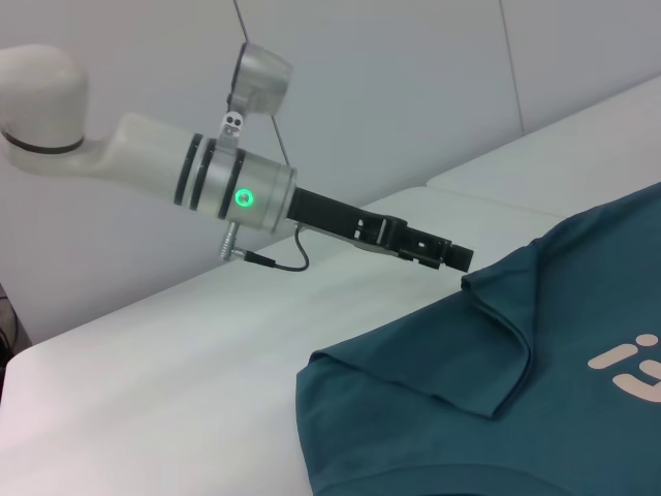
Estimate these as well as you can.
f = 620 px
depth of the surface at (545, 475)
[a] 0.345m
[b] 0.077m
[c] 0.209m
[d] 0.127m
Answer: a
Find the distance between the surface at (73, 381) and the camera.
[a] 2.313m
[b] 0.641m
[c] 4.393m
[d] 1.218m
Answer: b
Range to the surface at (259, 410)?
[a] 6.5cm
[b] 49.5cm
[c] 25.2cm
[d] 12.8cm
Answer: b
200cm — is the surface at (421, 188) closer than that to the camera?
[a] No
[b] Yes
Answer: b
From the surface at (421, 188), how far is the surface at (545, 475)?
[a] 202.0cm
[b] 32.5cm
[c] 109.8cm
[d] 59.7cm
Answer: d
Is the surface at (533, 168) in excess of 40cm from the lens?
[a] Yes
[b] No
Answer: a
